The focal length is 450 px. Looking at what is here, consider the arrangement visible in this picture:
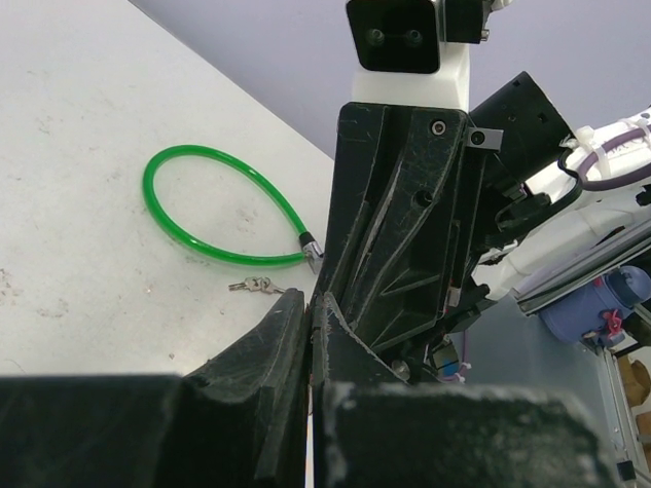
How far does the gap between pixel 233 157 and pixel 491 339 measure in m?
0.517

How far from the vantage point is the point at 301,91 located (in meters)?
0.792

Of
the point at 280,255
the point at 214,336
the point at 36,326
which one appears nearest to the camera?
the point at 36,326

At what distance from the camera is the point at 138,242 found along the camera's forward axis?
1.592ft

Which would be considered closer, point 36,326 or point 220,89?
point 36,326

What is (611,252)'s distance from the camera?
76.2 cm

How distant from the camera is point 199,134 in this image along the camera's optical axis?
0.645 m

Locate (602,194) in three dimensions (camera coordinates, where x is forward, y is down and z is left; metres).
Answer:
(0.394, -0.044, -0.247)

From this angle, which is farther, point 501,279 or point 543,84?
point 543,84

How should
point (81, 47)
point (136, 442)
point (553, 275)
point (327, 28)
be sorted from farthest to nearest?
point (553, 275) > point (327, 28) > point (81, 47) > point (136, 442)

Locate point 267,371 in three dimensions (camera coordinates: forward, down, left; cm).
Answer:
(8.1, 2.3, 1.1)

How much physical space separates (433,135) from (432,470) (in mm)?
180

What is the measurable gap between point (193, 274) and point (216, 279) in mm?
27

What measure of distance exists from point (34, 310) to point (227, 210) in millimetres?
259

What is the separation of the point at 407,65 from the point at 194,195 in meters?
0.416

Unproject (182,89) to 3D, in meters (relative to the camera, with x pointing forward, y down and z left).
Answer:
(0.681, -0.236, 0.219)

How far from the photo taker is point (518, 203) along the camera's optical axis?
13.02 inches

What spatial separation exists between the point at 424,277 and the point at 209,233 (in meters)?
0.394

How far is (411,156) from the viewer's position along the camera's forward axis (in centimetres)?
19.3

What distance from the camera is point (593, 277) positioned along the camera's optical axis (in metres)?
0.804

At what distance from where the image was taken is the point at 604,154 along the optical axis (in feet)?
1.155

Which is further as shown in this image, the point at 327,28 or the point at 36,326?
the point at 327,28

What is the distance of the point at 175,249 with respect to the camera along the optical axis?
1.665ft
